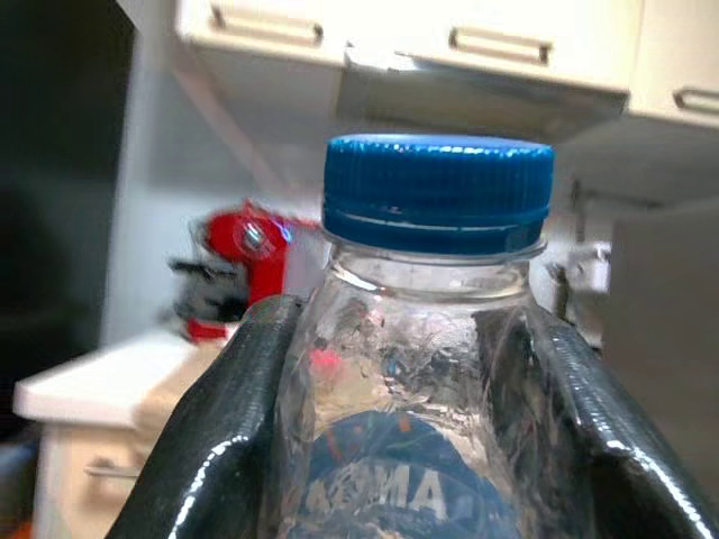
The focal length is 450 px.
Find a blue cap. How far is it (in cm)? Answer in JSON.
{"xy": [438, 191], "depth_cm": 6.0}
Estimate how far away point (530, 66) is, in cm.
87.8
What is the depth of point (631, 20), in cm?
90.2
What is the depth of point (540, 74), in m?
0.88
